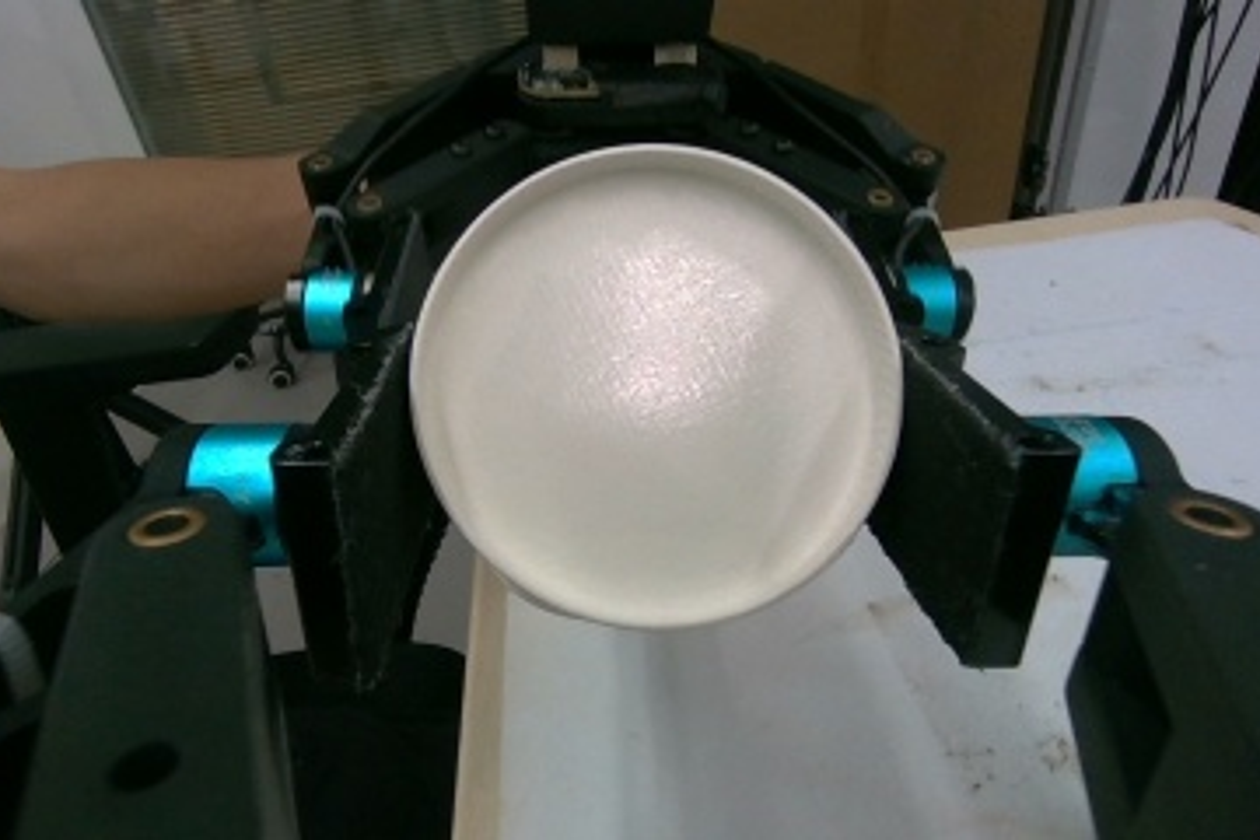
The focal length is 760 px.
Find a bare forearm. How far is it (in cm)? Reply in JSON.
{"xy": [92, 239], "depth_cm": 36.1}
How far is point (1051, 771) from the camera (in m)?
0.22
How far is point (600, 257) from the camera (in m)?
0.09
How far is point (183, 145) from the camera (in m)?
2.58
